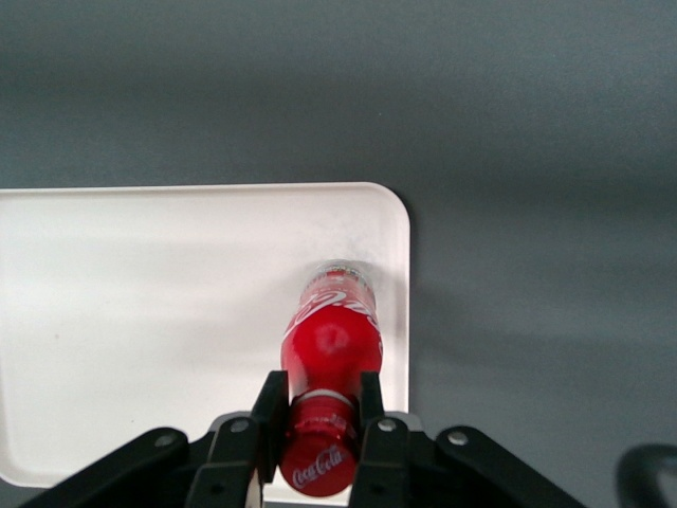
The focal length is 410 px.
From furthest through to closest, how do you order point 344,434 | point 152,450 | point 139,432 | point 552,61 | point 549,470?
point 139,432
point 549,470
point 552,61
point 344,434
point 152,450

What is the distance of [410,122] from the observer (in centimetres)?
30.9

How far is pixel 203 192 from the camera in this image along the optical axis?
328 mm

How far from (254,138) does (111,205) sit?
13.4cm

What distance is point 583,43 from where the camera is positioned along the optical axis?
0.292m

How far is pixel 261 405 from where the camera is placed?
0.405 ft

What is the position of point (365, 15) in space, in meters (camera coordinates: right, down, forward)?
(0.016, -0.179, 0.303)

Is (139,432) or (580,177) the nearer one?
(580,177)

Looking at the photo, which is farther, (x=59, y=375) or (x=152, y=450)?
(x=59, y=375)

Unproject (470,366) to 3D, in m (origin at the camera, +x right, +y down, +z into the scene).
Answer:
(0.102, 0.090, 0.327)

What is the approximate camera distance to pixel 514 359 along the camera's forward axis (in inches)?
12.72

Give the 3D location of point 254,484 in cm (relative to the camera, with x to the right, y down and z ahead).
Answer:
(-2.2, 5.8, 10.2)

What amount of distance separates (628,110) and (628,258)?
10.9 centimetres

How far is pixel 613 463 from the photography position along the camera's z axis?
1.069 ft

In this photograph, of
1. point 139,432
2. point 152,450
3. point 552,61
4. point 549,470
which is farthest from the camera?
point 139,432

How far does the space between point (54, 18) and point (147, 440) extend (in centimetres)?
37.1

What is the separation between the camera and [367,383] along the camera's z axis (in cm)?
13.7

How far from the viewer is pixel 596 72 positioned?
11.55 inches

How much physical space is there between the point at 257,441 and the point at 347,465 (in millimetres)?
38

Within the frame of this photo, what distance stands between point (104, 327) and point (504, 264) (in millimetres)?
339

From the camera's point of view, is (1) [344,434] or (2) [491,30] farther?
(2) [491,30]

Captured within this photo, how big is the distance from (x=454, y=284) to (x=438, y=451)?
0.747 feet

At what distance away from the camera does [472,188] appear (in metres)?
0.310
